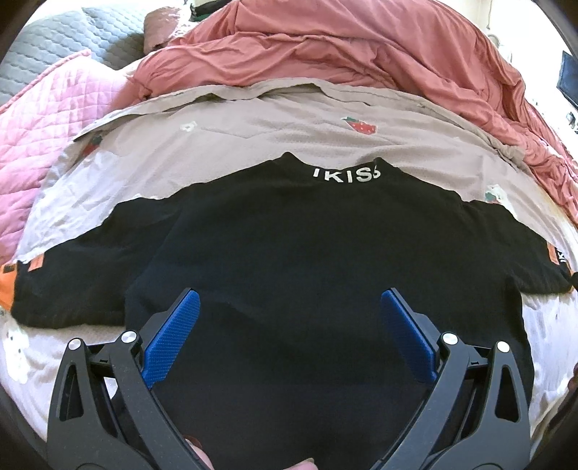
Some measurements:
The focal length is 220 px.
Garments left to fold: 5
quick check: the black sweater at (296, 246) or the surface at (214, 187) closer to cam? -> black sweater at (296, 246)
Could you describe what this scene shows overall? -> A black long-sleeved top is spread out with its sleeves stretched to either side on a pale sheet decorated with small strawberry prints. Rumpled coral-pink fabric and a quilted pink piece lie behind it. Two black grippers with blue pads reach in from the bottom of the view.
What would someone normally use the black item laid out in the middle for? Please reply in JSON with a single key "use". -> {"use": "wearing on the upper body as clothing"}
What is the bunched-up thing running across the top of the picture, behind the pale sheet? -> A coral-pink blanket or cover
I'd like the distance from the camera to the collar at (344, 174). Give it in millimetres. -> 263
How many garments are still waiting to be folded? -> There are 5 garments left to fold.
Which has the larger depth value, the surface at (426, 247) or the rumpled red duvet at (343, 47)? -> rumpled red duvet at (343, 47)
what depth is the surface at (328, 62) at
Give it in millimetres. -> 430
